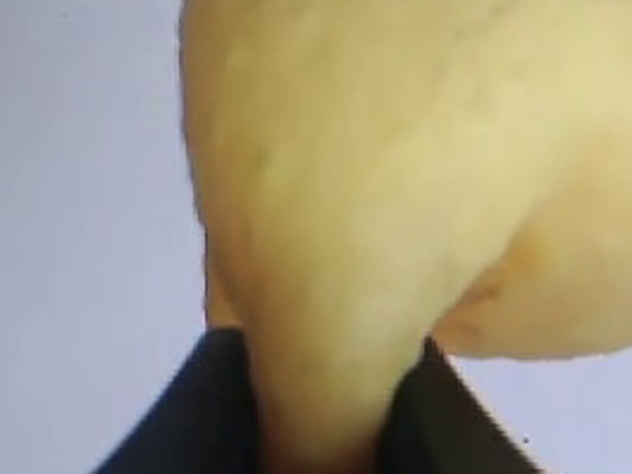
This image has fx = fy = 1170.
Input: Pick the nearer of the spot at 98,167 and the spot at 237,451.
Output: spot at 237,451
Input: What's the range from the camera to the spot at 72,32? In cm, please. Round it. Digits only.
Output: 42
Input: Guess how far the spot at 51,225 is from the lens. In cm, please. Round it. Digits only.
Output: 41
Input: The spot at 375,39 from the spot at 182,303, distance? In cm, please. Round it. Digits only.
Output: 31
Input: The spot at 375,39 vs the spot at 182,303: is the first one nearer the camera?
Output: yep
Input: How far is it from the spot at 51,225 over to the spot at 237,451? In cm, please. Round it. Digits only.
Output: 33
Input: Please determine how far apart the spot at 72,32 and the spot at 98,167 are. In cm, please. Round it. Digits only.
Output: 5
